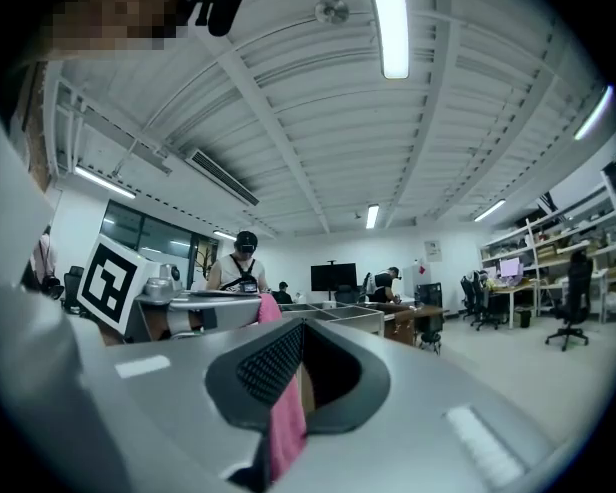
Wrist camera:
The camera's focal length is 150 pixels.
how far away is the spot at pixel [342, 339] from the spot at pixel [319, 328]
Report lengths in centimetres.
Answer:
2.0 cm
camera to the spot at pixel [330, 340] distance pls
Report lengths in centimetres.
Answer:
7.8 cm
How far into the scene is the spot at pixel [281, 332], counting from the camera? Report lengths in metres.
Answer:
0.083 m
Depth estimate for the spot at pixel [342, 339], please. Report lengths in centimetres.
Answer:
7.8 cm
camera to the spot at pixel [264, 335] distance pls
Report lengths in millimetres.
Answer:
76 mm
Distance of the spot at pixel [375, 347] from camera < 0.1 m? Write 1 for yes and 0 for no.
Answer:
1
